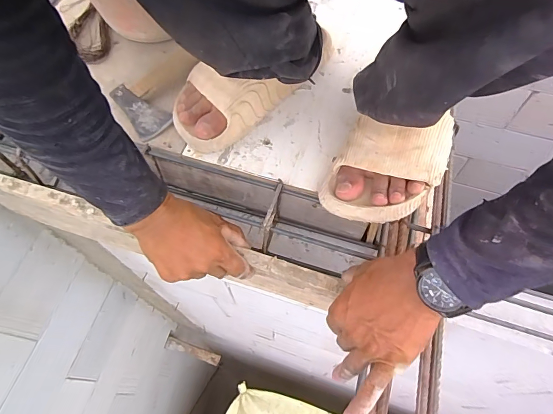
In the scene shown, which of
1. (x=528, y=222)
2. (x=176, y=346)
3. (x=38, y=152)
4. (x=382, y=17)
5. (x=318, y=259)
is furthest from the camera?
(x=176, y=346)

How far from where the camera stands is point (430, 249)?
0.307 metres

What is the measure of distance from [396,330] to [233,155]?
29.9 centimetres

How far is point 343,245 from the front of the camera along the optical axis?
1.830 ft

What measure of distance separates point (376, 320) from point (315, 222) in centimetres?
22.2

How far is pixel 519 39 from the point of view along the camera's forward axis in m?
0.179

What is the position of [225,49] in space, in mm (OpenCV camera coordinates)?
(-56, -173, 400)

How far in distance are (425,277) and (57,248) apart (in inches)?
33.73

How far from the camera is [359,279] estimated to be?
0.372m

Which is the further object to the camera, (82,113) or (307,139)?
(307,139)

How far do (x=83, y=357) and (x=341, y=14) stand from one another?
1149 millimetres

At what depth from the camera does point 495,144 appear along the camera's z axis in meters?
1.525

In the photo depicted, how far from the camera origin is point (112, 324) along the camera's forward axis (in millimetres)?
1259

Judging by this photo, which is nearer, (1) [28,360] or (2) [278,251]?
(2) [278,251]

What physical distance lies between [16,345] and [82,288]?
21.0 cm

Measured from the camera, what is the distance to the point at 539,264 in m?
0.259

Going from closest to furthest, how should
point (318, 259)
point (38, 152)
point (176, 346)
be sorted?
point (38, 152)
point (318, 259)
point (176, 346)

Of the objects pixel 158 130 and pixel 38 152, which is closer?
pixel 38 152

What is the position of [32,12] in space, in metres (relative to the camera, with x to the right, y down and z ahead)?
(-0.168, -0.135, 0.251)

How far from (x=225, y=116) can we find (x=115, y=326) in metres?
1.058

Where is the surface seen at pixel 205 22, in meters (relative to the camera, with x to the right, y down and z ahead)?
(-0.069, -0.179, 0.352)

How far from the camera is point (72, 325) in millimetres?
1037

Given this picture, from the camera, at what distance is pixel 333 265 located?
55.3 centimetres
